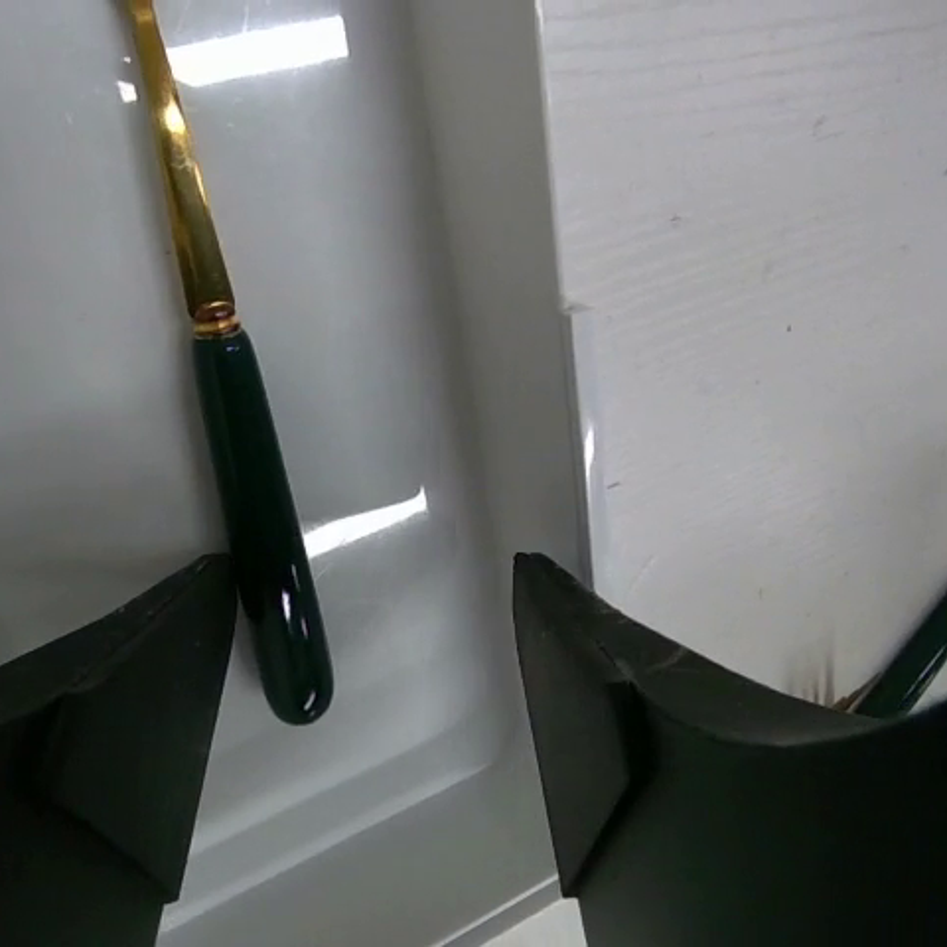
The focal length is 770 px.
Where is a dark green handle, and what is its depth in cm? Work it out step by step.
Location: (267, 547)
Edge pixels: (229, 536), (296, 520)
Apparent size = √((296 − 229)² + (536 − 520)²) = 69 px
Physical size ≈ 1.3 cm
Distance from the camera = focal length × physical size / apparent size = 770 × 1.3 / 69 = 14.5 cm
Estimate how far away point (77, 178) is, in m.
0.12
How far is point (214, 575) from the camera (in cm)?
13.6
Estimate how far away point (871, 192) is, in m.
0.19
